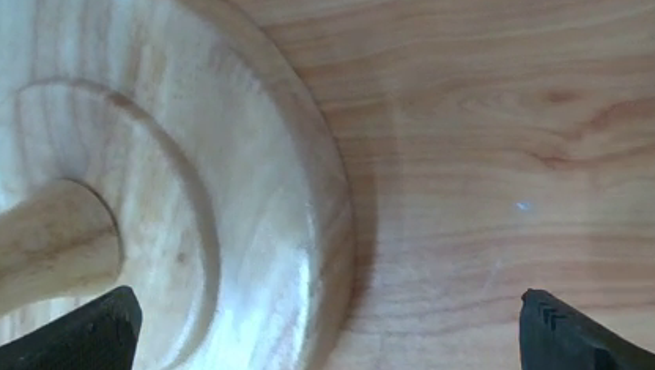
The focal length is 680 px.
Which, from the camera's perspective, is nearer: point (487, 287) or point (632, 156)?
point (632, 156)

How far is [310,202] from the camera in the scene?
171 mm

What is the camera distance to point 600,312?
16.6 centimetres

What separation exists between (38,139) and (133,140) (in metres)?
0.034

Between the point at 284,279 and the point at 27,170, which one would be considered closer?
the point at 284,279

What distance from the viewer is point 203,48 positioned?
6.81 inches

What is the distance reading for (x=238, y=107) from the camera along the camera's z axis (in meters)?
0.172

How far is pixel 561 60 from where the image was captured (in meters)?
0.157

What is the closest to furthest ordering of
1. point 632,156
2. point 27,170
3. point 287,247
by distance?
point 632,156 → point 287,247 → point 27,170

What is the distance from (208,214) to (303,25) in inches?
2.21

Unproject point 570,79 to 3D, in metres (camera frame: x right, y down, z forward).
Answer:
(0.057, -0.025, 0.157)

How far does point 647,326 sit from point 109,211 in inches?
5.73

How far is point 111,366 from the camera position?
13.2 centimetres

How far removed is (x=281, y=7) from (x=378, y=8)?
0.028m

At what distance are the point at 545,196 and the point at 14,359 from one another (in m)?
0.122

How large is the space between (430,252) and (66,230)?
0.097m

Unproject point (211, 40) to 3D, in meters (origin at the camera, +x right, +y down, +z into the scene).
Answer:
(-0.029, -0.036, 0.172)

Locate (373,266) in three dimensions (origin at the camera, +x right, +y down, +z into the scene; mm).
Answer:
(13, 23, 191)

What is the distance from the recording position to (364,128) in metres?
0.182

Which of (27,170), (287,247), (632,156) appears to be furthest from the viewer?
(27,170)

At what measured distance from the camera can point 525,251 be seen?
0.171 metres

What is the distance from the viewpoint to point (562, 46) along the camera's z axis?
0.156 m
